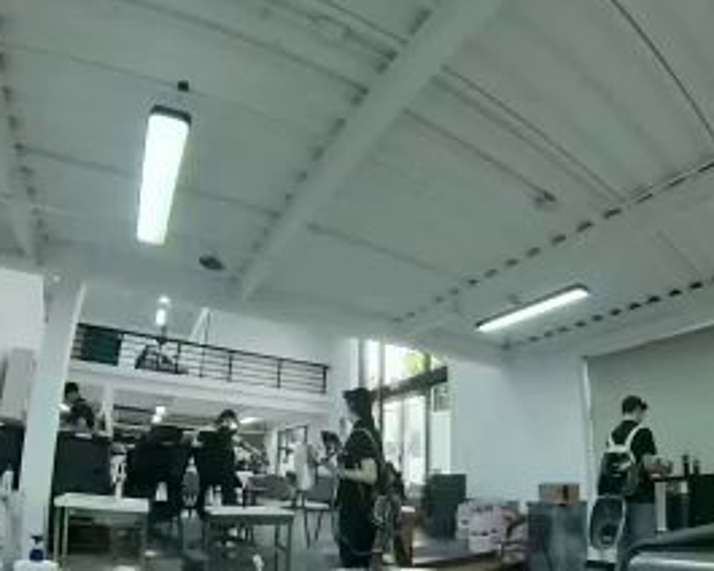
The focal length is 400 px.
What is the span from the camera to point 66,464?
9.698ft

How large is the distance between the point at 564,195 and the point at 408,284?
1.84 metres

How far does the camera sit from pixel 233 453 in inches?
142.84

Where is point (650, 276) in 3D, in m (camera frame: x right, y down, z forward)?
(3.017, -0.206, 3.724)

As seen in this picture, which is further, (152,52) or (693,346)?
(693,346)

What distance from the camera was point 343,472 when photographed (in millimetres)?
2267

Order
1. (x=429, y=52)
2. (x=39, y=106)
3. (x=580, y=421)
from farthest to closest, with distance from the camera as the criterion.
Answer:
(x=580, y=421)
(x=39, y=106)
(x=429, y=52)

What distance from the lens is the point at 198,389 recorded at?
5.13m

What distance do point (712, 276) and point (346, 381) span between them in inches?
185.24

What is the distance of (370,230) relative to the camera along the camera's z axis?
131.76 inches

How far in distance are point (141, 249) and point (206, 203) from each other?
1076mm

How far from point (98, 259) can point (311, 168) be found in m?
2.37

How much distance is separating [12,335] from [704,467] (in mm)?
8154

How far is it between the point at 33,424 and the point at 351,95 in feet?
11.33

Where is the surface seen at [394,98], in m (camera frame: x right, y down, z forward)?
(0.177, -0.915, 1.964)

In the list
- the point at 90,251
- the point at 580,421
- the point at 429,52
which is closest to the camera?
the point at 429,52

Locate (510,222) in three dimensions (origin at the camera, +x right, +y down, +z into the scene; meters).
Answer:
(1.197, -0.523, 3.144)

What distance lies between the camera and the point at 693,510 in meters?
2.81

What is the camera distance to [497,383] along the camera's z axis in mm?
5755

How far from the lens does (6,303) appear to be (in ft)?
12.40

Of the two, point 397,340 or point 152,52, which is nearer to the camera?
point 152,52

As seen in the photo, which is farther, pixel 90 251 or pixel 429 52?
pixel 90 251

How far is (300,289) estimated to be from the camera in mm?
4394
